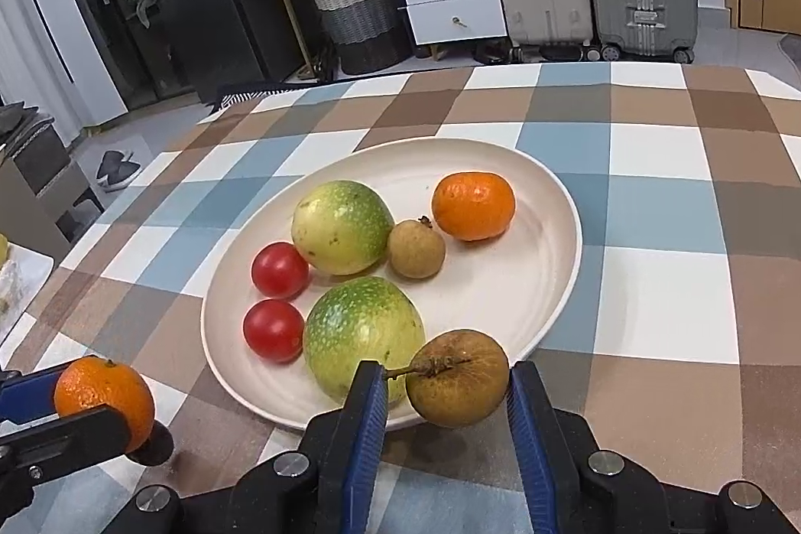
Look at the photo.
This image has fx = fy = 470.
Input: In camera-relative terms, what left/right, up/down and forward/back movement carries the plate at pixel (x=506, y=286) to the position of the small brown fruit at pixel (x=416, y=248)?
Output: Left 42 mm / up 18 mm / forward 0 mm.
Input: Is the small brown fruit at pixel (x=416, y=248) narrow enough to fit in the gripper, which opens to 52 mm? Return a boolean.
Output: True
